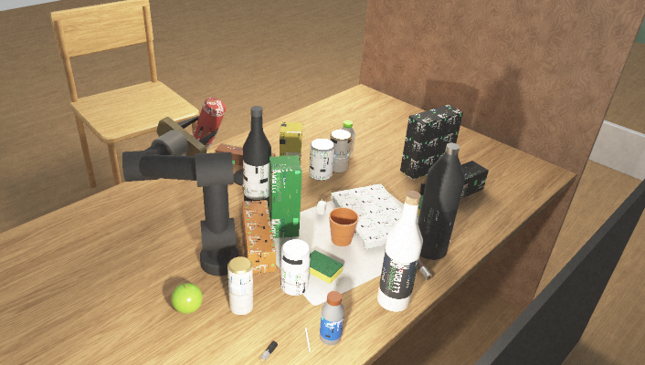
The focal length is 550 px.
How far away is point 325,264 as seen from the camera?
4.396ft

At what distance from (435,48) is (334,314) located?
47.66 inches

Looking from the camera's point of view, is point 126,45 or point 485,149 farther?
point 126,45

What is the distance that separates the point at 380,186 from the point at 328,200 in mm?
164

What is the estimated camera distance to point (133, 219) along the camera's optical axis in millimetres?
1479

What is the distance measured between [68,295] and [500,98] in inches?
57.29

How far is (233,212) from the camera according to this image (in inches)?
60.35

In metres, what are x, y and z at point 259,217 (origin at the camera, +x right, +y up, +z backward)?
(-0.161, -0.091, -1.415)

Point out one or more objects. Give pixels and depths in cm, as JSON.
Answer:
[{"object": "can", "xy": [295, 266], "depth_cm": 122.8}, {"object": "bottle", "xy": [257, 161], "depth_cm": 145.0}, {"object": "jar", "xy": [209, 119], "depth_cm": 146.4}]

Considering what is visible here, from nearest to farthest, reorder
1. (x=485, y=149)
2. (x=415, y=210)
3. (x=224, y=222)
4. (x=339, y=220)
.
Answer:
(x=415, y=210)
(x=224, y=222)
(x=339, y=220)
(x=485, y=149)

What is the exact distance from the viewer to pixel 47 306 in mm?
1209

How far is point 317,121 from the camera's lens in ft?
6.579

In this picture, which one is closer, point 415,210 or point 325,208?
point 415,210

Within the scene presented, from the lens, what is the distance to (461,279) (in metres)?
1.384

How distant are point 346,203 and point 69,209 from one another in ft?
2.519

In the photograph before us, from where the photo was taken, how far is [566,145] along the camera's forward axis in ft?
5.893

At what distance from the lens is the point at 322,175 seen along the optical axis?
1.675m

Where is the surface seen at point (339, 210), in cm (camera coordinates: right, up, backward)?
(4.4, -7.3, -144.8)
